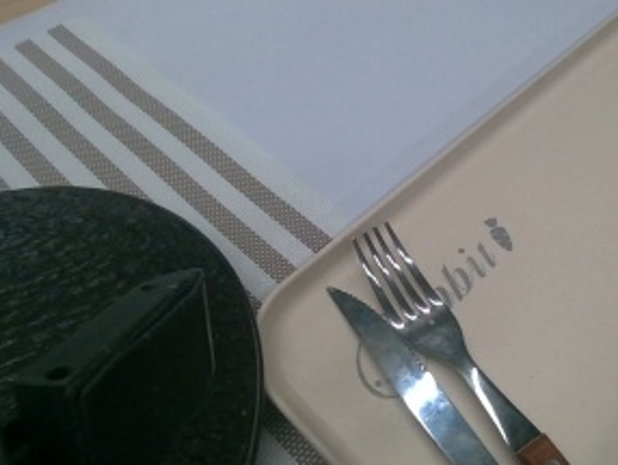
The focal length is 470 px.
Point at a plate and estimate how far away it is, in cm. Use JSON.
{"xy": [35, 254], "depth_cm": 20.3}
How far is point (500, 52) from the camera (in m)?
0.308
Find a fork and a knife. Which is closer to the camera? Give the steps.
Fork: at (418, 312), depth ≈ 20.3 cm
Knife: at (426, 403), depth ≈ 18.0 cm
Depths: 18.0 < 20.3
Answer: knife
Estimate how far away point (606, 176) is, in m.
0.246
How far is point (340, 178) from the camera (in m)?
0.248
